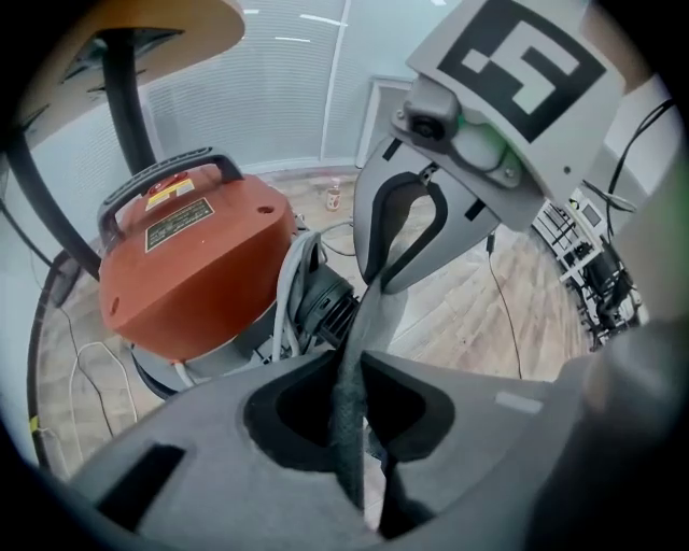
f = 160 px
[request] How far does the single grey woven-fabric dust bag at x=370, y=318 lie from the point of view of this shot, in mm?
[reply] The depth is 129 mm.
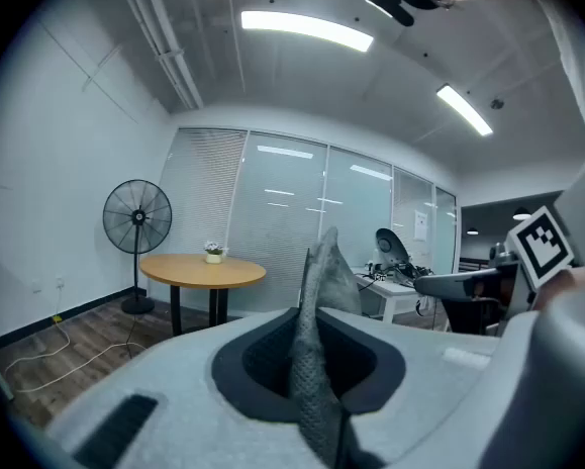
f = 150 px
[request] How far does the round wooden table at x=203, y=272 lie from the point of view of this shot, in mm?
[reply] The depth is 927 mm.
